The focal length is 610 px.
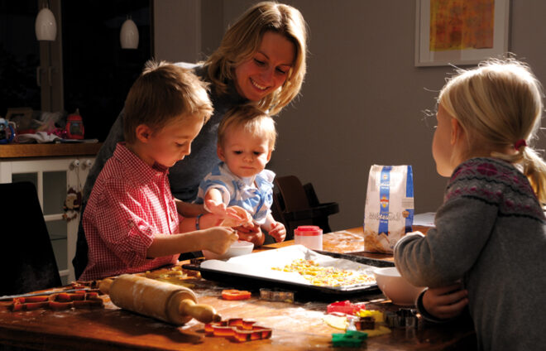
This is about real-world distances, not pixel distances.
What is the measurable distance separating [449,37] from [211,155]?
229 centimetres

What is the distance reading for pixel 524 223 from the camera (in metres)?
1.03

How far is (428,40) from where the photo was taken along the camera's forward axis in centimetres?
377

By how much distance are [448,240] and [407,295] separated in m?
0.21

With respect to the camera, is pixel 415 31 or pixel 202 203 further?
pixel 415 31

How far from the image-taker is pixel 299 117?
443 centimetres

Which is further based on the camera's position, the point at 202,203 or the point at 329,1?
the point at 329,1

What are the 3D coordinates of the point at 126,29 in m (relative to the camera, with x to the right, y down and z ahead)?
(-1.09, -1.09, 4.52)

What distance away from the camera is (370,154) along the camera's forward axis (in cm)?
407

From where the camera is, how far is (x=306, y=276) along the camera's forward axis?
135 cm

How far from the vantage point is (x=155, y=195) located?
5.48 ft

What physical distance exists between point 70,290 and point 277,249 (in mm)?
543

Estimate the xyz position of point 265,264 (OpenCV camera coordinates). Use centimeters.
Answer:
(-2, 22, 148)

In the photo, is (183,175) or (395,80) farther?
(395,80)

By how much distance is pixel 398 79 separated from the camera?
3914 mm

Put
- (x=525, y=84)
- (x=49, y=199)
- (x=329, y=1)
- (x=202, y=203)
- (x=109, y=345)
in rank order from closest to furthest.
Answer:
(x=109, y=345), (x=525, y=84), (x=202, y=203), (x=49, y=199), (x=329, y=1)

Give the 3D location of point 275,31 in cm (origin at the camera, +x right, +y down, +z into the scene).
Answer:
(1, -46, 196)

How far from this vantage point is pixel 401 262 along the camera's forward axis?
111 centimetres

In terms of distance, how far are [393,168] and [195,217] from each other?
618mm

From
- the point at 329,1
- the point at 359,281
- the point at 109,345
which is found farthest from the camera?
the point at 329,1

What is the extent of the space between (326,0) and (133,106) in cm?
287

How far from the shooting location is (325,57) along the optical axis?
4242 mm

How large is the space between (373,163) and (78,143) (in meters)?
1.88
